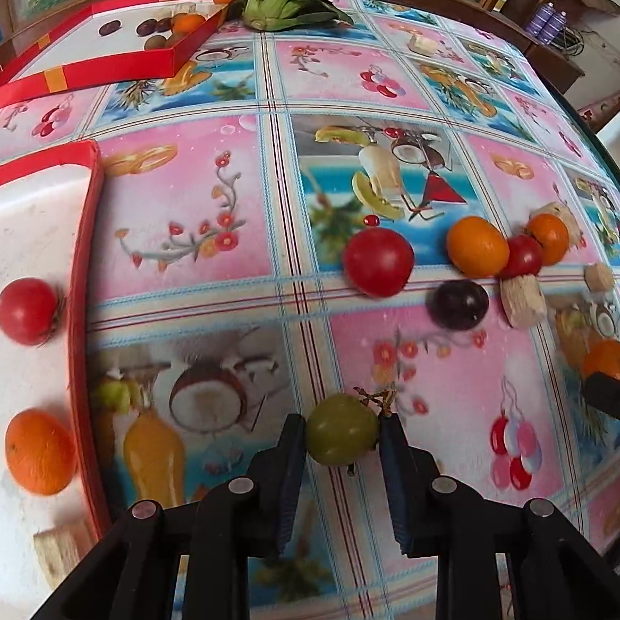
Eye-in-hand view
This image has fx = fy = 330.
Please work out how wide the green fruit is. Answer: around 2.7 centimetres
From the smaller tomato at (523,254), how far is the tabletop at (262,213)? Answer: around 14.5 centimetres
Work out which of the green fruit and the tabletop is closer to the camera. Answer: the green fruit
